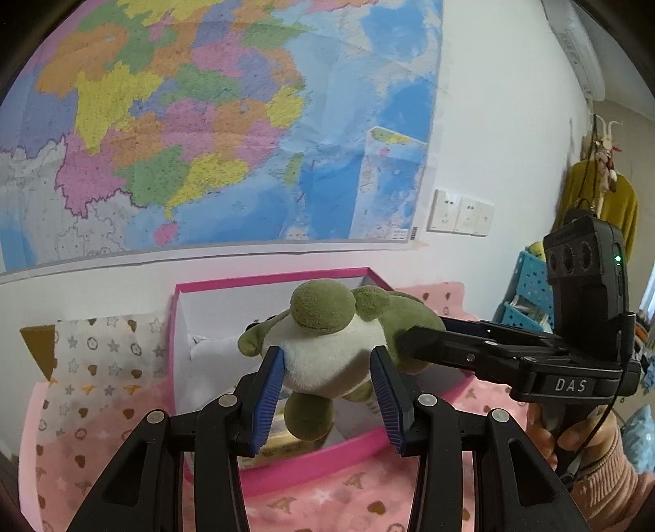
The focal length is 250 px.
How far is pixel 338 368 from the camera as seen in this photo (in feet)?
0.391

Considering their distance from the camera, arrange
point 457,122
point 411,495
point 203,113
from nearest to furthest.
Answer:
point 411,495 < point 203,113 < point 457,122

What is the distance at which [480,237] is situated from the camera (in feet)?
1.844

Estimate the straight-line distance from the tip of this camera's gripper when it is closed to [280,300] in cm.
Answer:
24.4

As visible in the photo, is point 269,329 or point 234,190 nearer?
point 269,329

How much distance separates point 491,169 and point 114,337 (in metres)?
0.813

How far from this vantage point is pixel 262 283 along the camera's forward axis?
33.6 centimetres

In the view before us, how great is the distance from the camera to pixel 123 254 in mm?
254

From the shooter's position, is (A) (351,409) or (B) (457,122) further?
(B) (457,122)

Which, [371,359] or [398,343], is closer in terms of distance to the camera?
[371,359]

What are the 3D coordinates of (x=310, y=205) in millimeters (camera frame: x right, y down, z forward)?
(-26, -116, 344)

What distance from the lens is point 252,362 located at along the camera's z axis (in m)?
0.332

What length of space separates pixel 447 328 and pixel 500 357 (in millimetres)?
67

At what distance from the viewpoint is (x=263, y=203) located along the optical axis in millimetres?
316

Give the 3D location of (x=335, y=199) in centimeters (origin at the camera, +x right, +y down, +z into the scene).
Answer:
(0.9, -12.9, 35.6)

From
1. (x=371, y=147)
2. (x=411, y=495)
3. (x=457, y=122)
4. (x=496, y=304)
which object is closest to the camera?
(x=411, y=495)

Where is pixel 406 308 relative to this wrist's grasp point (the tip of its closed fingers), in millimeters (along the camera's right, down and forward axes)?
(46, -22, 13)

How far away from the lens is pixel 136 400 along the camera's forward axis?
0.758ft

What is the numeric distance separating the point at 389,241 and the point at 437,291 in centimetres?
19.0

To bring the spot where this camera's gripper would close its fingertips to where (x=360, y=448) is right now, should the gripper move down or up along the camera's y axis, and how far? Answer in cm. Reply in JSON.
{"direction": "down", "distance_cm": 10.3}

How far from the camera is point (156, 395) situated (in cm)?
25.1

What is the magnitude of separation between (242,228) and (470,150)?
1.564 ft

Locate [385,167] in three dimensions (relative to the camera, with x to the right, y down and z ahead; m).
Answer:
(0.089, -0.190, 0.362)

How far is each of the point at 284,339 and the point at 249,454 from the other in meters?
0.061

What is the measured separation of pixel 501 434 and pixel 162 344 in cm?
38.7

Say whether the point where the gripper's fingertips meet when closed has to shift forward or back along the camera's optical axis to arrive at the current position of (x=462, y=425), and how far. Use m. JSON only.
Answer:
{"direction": "back", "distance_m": 0.063}

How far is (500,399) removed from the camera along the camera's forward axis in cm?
31.9
